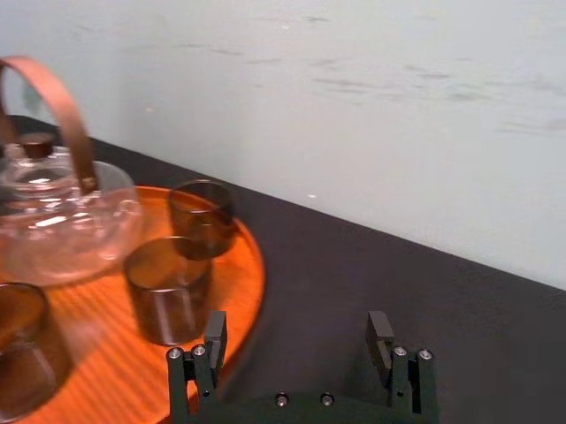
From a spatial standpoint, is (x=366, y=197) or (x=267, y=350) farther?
(x=366, y=197)

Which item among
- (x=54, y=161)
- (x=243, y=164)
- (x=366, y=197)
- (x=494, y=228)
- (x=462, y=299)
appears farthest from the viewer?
(x=243, y=164)

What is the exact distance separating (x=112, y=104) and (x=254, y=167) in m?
0.30

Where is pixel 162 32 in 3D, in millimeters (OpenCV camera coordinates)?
(-170, -258, 480)

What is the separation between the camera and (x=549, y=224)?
349 millimetres

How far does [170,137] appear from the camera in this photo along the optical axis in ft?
1.85

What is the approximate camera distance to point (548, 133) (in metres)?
0.32

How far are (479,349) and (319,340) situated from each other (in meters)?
0.13

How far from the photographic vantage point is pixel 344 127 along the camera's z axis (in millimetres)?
412

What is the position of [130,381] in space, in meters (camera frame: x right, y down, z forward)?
(-0.109, 0.115, 0.243)

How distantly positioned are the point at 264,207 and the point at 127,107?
1.033ft

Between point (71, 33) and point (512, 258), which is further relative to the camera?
point (71, 33)

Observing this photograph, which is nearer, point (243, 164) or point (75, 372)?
point (75, 372)

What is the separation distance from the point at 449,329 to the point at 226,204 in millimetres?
233

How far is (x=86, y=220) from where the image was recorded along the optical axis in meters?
0.30

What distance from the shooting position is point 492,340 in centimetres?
29.5

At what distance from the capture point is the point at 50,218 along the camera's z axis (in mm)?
288

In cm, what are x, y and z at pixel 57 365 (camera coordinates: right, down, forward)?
(-15.0, 9.7, 22.7)

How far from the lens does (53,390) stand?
0.751 ft

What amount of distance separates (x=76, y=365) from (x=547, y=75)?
44.8 cm

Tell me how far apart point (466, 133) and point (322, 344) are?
25.3 centimetres

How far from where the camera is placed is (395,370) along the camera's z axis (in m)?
0.15

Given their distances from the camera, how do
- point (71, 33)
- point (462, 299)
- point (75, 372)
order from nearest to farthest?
point (75, 372) < point (462, 299) < point (71, 33)
